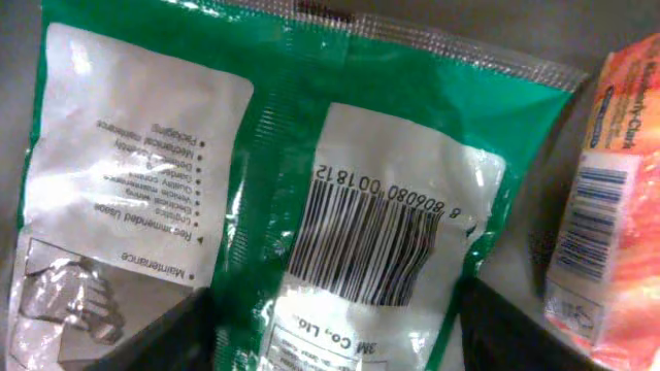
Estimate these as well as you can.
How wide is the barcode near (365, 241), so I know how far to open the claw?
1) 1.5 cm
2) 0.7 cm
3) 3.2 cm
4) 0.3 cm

3

